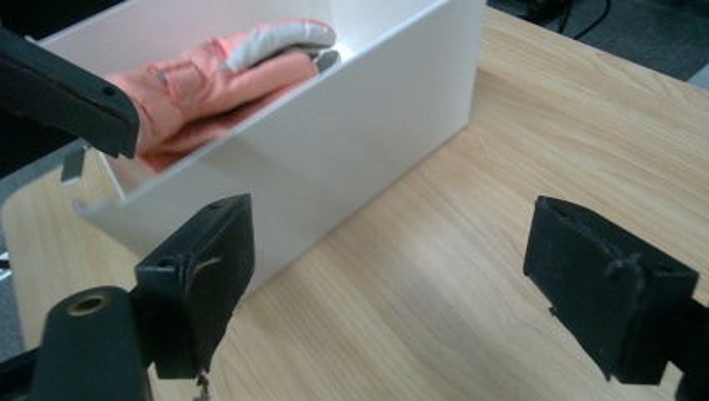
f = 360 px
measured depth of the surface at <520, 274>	10.5 inches.
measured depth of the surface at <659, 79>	13.9 inches.
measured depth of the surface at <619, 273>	2.6 inches.
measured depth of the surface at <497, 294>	10.3 inches.
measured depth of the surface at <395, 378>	9.5 inches.
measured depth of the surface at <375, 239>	11.8 inches.
